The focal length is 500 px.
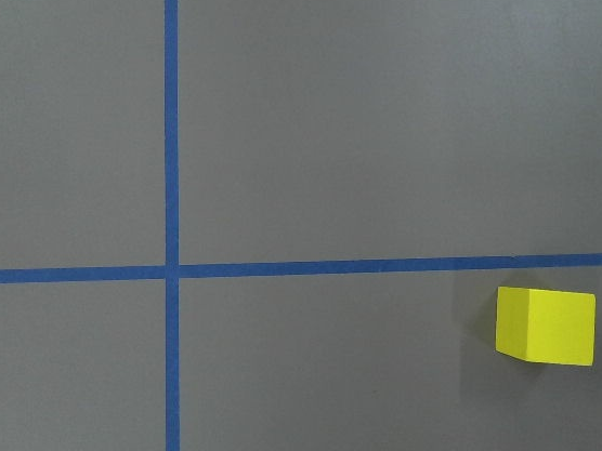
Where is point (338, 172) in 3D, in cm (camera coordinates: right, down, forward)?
(3.0, -4.2, 39.7)

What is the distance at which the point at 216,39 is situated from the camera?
396mm

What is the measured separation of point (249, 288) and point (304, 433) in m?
0.117

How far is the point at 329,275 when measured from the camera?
0.392 metres

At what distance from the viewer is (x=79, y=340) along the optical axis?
373mm

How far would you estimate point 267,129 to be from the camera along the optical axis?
0.395 m

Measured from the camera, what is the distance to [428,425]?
1.280ft

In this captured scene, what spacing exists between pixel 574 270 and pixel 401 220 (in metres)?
0.149

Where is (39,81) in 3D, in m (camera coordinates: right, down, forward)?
(-0.200, -0.110, 0.383)

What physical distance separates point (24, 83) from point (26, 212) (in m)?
0.099

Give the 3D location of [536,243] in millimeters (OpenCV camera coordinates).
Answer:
(191, 15, 407)

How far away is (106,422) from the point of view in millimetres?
371

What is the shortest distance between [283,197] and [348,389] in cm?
15.7

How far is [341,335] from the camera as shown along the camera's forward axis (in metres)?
0.389

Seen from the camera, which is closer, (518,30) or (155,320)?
(155,320)

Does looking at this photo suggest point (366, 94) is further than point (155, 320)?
Yes

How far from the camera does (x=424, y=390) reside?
392mm

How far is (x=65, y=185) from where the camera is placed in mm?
379

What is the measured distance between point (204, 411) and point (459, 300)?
8.45 inches

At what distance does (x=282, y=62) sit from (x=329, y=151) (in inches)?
3.20
